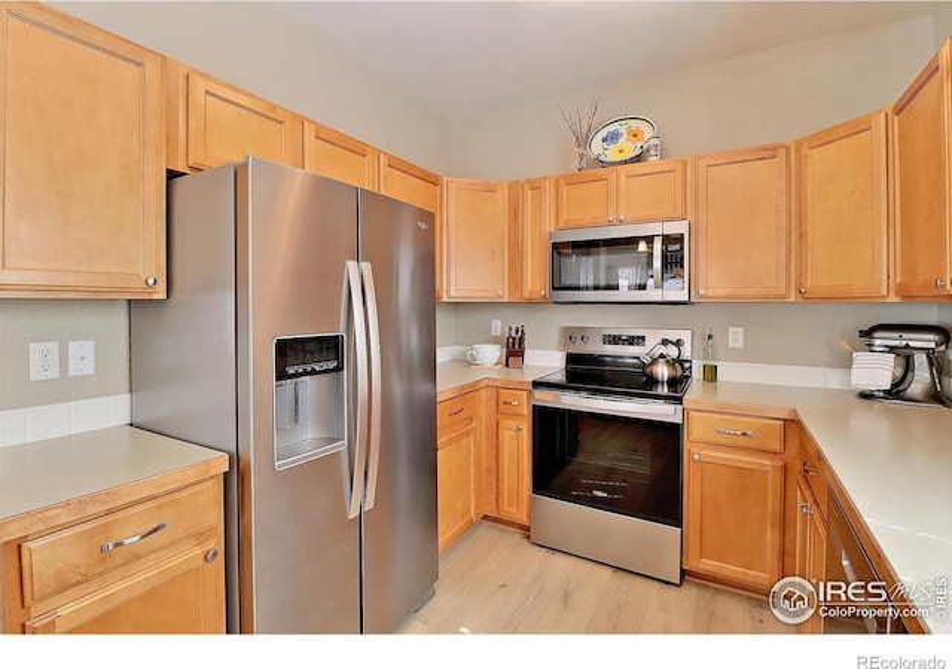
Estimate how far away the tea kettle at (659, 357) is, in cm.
250.2
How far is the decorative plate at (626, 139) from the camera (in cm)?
269.3
